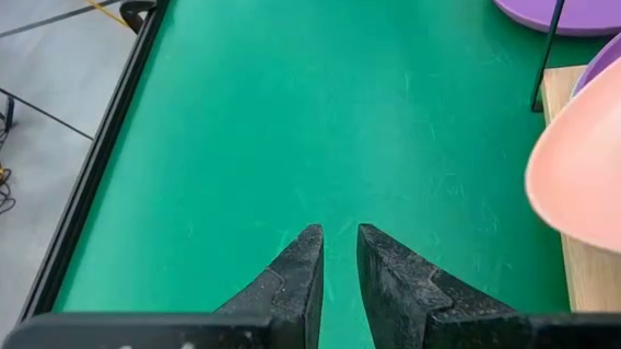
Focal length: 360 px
Q: What is the distance between the camera and the light-wood shelf at (604, 284)? A rough figure will do.
A: About 20 centimetres.
Q: what is distance of point (12, 301) to the camera
A rough figure will do.
A: About 161 centimetres.
Q: Depth to point (102, 61), please. A rough figure will do.
A: About 236 centimetres.
Q: Guess how far point (436, 112) is from the lens. A rough figure will do.
A: About 35 centimetres.
Q: Need depth of point (262, 27) from the camera. A rough figure will do.
A: About 51 centimetres.
